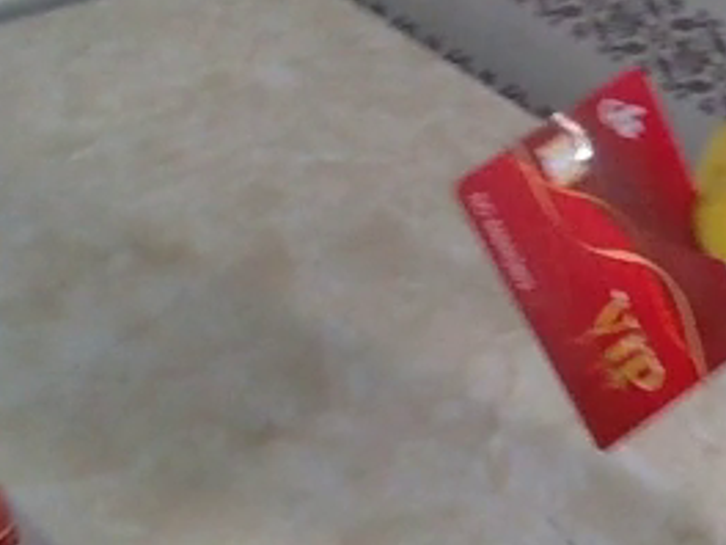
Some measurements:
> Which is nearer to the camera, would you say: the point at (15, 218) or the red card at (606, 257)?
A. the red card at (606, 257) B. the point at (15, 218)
A.
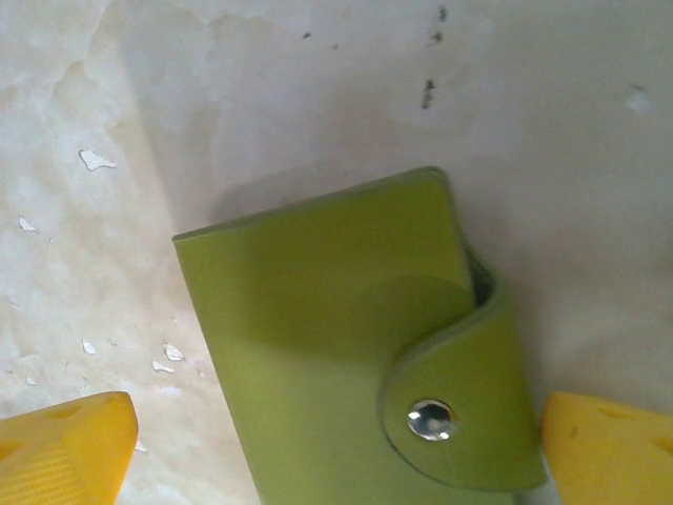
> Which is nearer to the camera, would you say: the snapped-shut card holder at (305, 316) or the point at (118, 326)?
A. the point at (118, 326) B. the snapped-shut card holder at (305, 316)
B.
